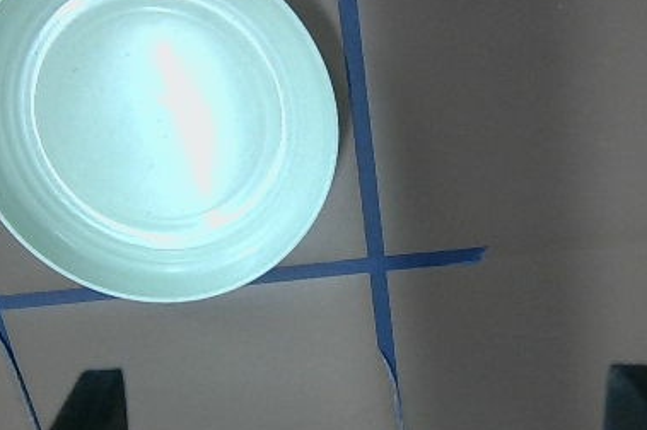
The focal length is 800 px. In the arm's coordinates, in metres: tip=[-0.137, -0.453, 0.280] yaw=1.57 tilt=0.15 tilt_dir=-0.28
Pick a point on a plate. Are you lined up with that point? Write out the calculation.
Plate: pixel (151, 125)
Where the gripper would land: (360, 83)
Gap right in the picture ≈ -0.112 m
Gap up in the picture ≈ -0.020 m
Picture right, in the arm's axes = (cos(yaw), sin(yaw)) = (cos(1.57), sin(1.57)) = (0.001, 1.000)
Picture up, in the arm's axes = (-sin(yaw), cos(yaw)) = (-1.000, 0.001)
Move = gap right * picture right + gap up * picture up = -0.112 * (0.001, 1.000) + (-0.020) * (-1.000, 0.001) = (0.020, -0.112) m
New position = tip + move = (-0.137, -0.453) + (0.020, -0.112) = (-0.117, -0.565) m
Length of the move = sqrt(0.020^2 + (-0.112)^2) = 0.114 m
Lined up (within 0.02 m)? 0.114 >= 0.02, so no
